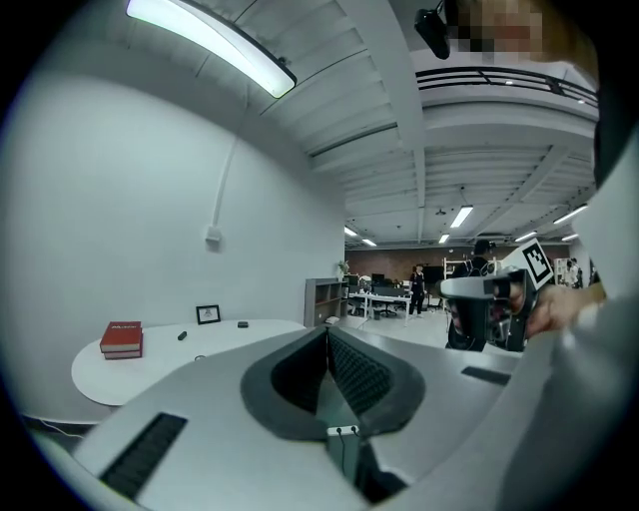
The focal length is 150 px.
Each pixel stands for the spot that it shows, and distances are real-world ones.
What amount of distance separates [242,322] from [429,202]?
11.711ft

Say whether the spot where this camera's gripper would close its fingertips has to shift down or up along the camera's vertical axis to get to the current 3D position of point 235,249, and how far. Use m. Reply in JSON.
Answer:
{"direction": "up", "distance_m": 0.101}

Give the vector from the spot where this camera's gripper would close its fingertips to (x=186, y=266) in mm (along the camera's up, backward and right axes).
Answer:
(-17, -625, -834)

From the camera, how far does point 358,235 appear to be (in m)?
4.198

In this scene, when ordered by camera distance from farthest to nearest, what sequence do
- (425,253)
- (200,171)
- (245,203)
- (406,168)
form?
(425,253) → (406,168) → (245,203) → (200,171)

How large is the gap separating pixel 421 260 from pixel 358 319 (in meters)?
3.818

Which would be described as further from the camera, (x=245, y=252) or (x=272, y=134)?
(x=272, y=134)

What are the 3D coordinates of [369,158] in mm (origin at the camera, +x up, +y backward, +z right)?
(1325, -1785, 653)

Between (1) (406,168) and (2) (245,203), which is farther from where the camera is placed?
(1) (406,168)

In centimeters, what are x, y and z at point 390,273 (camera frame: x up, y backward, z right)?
(-61.5, -472.5, 229.6)

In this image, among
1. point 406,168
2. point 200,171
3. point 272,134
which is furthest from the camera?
point 406,168

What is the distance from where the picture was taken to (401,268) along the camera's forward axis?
15.186 ft

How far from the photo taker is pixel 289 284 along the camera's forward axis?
1.457 metres

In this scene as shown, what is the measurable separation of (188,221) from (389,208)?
3.462 metres

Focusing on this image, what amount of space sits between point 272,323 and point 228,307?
1.119 ft

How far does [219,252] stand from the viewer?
0.917 m

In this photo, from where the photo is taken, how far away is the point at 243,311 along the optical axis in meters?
1.042

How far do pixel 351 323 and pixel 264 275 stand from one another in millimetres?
1376

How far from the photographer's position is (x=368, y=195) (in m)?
2.738

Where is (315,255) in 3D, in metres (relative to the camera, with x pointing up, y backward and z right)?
(-0.006, -1.826, -0.082)

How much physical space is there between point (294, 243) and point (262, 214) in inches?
17.76

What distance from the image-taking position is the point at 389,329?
310.7 centimetres

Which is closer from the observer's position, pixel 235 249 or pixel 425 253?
pixel 235 249

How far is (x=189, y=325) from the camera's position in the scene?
68.3cm

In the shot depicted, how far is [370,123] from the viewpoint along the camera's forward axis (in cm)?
120.6

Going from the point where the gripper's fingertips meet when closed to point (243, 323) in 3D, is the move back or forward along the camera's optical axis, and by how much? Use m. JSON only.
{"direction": "forward", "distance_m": 0.743}

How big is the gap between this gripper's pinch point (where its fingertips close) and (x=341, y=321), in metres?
2.092
